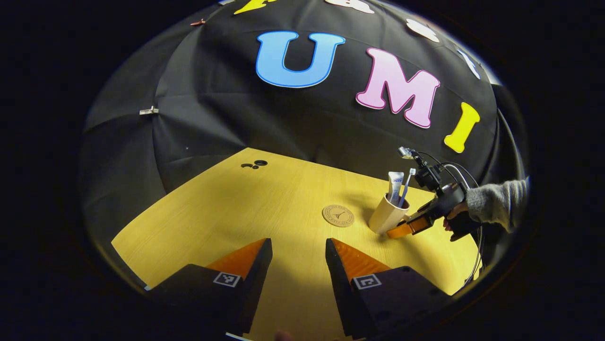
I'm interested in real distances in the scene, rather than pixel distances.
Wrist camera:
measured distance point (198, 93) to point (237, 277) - 28 in.
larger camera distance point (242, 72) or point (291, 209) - Point (242, 72).
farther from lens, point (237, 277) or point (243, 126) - Point (243, 126).
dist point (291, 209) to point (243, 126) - 19 in.
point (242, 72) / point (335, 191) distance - 25 in.
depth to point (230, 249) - 9 in.
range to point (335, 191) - 20 in.
